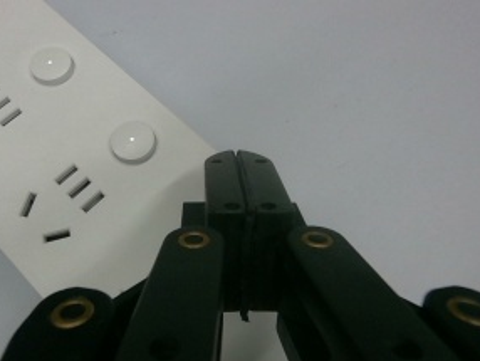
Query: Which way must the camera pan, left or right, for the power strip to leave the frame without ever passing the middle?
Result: right
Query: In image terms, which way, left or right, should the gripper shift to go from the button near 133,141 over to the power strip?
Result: left
